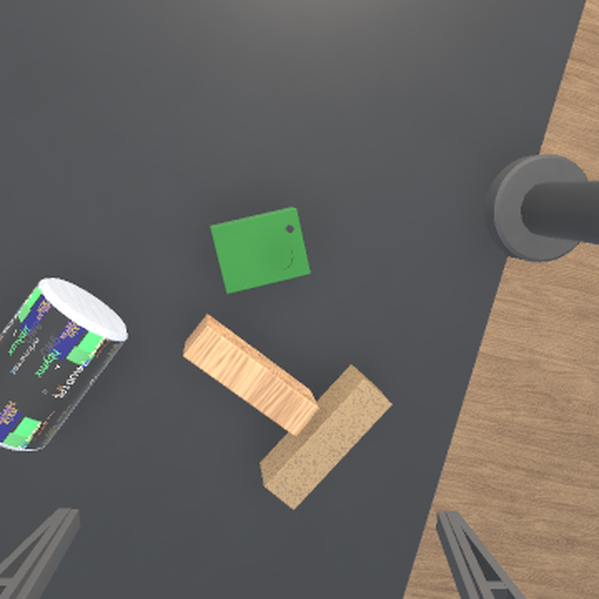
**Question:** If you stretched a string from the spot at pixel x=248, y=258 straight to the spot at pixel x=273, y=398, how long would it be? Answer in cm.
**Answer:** 11.0cm

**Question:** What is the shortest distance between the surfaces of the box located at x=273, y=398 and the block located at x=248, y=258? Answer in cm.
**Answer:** 2.6cm

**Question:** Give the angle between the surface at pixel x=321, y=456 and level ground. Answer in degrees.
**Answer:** 0°

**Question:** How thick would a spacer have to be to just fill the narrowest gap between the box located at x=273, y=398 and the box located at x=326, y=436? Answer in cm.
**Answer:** 1.0cm

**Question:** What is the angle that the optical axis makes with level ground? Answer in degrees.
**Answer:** 77°

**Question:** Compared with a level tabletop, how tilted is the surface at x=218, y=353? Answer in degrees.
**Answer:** 0°

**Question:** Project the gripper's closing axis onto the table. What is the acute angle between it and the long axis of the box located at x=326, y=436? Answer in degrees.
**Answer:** 47°

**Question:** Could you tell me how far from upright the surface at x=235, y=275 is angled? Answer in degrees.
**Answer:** 90°

